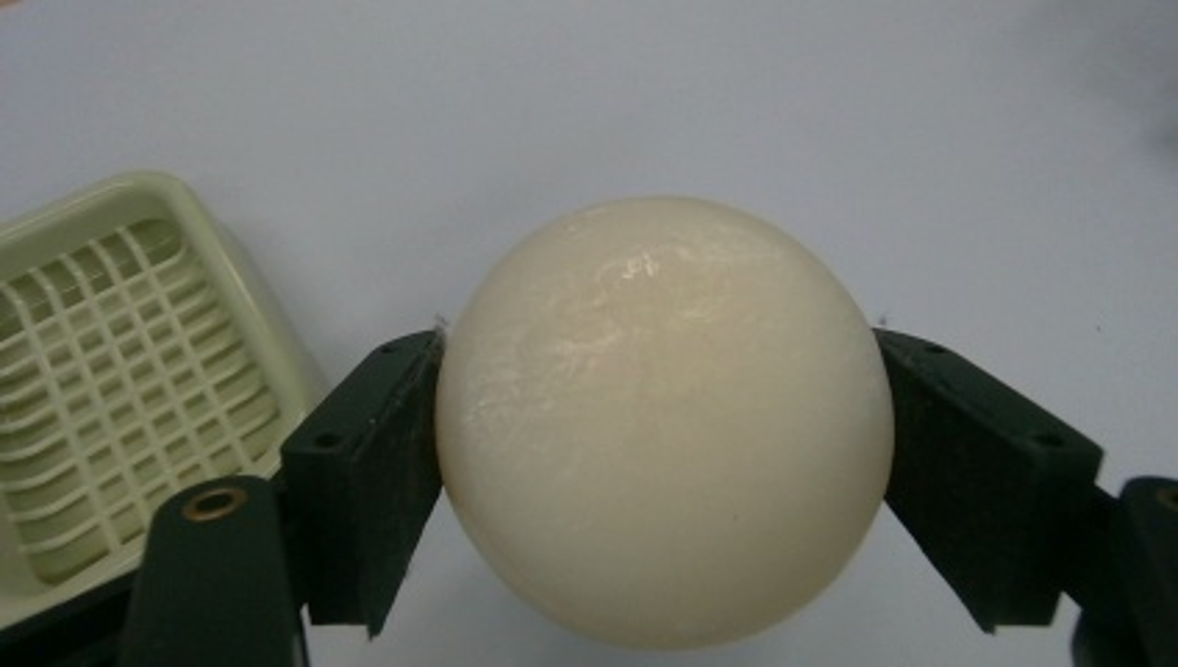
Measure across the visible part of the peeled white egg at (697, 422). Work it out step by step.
Physical span ≈ 6.2 cm
Endpoints: (437, 422), (890, 422)
Span in the image = 890 - 437 = 453 px
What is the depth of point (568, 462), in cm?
7.5
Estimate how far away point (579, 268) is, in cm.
8.2
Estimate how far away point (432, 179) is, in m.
0.23
